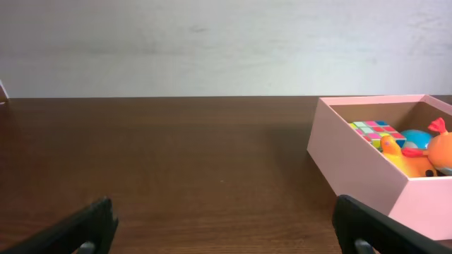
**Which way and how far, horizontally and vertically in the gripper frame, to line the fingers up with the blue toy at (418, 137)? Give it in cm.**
29.3 cm to the right, 9.4 cm down

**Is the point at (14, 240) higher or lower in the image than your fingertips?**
Lower

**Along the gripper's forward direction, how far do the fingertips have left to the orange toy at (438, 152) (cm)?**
15.9 cm

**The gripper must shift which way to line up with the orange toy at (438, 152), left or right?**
Right

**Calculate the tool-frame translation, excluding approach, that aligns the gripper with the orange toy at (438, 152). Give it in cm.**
25.3 cm to the right, 7.2 cm down

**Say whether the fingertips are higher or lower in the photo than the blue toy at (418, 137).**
Lower

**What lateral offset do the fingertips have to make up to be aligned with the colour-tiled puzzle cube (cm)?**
23.5 cm to the right

